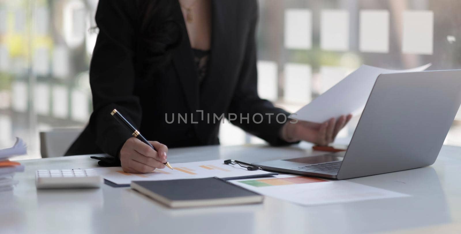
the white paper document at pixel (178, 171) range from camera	1.33m
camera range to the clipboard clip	1.39m
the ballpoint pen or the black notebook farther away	the ballpoint pen
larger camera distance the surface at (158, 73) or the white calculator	the surface at (158, 73)
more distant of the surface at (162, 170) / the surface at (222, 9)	the surface at (222, 9)
